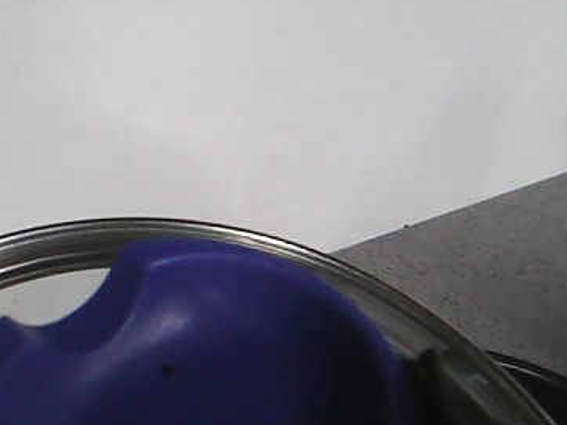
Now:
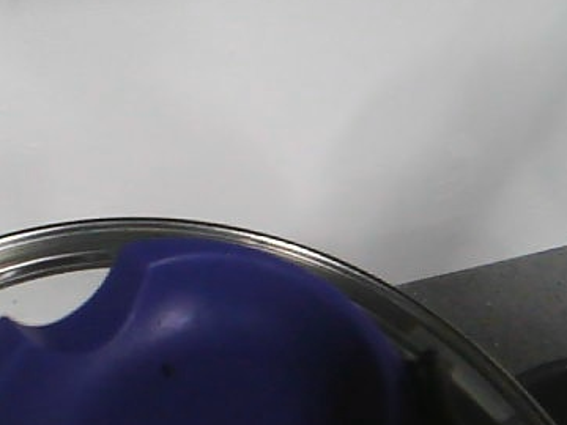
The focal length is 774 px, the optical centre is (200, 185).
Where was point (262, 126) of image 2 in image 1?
[64, 136]
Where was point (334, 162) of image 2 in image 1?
[149, 168]
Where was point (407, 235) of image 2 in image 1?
hidden
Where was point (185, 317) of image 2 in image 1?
moved
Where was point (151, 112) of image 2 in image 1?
out of view
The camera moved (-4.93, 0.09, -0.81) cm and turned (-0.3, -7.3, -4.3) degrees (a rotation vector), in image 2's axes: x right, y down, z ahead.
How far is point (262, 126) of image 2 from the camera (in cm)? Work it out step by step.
Same point in image 1: (64, 136)
Lens distortion: small
Corrected for the turn = (64, 136) rotated by (0.3, 7.3, 4.3) degrees = (168, 126)
Disparity in x = 168 − 262 = -94 px
Pixels from centre = 168 − 200 = -32 px
Depth = (focal length × move right − pixels from centre × move ahead) / disparity = (774 × (-4.93) − (-32) × (-0.81)) / (-94) = (-3815.82 − 25.92) / (-94) = -3841.74 / (-94) = 40.9 cm
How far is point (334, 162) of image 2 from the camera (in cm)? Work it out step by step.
Same point in image 1: (149, 168)
Lens distortion: small
Corrected for the turn = (149, 168) rotated by (0.3, 7.3, 4.3) degrees = (249, 164)
Disparity in x = 249 − 334 = -85 px
Pixels from centre = 249 − 200 = 49 px
Depth = (focal length × move right − pixels from centre × move ahead) / disparity = (774 × (-4.93) − 49 × (-0.81)) / (-85) = (-3815.82 − (-39.69)) / (-85) = -3776.13 / (-85) = 44.4 cm
